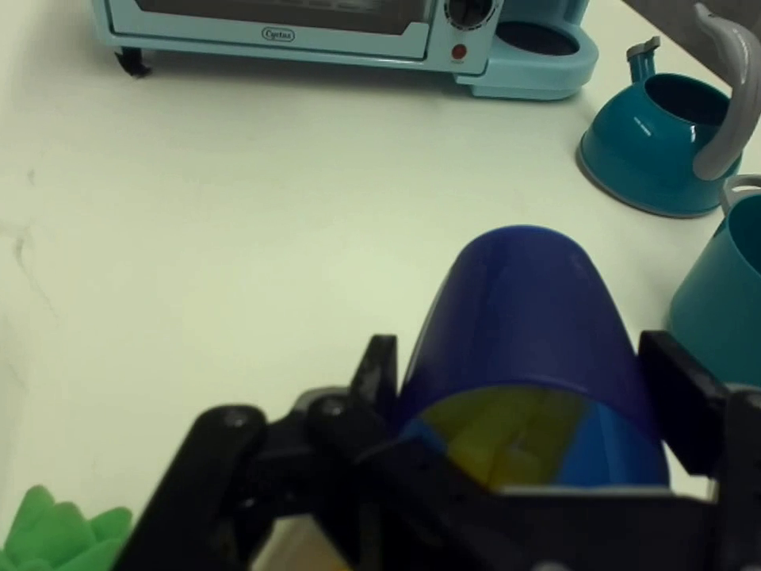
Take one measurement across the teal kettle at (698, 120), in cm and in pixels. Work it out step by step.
Real size ≈ 8.9 cm
Opposite edges: (630, 85), (744, 145)
Size in the image = √((744 - 630)² + (145 - 85)²) = 129 px
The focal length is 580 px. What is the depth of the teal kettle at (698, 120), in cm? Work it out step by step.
Distance from the camera = focal length × real size / size in the image = 580 × 8.9 / 129 = 40.0 cm
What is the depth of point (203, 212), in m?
0.362
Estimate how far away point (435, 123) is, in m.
0.477
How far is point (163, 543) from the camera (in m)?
0.083
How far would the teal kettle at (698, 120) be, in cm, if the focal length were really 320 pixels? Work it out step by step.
Distance from the camera = focal length × real size / size in the image = 320 × 8.9 / 129 = 22.1 cm
